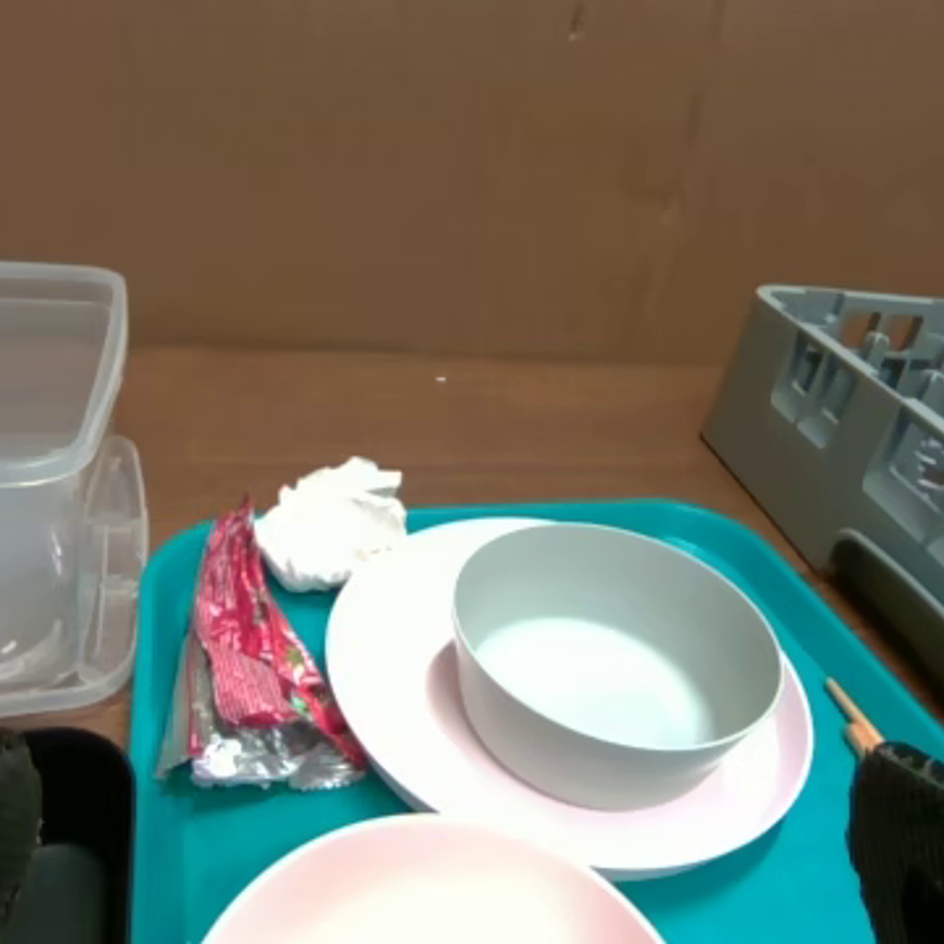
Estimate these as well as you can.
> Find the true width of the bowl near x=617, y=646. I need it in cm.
Looks like 11.4 centimeters.
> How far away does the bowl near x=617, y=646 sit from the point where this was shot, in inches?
Somewhere near 14.2 inches.
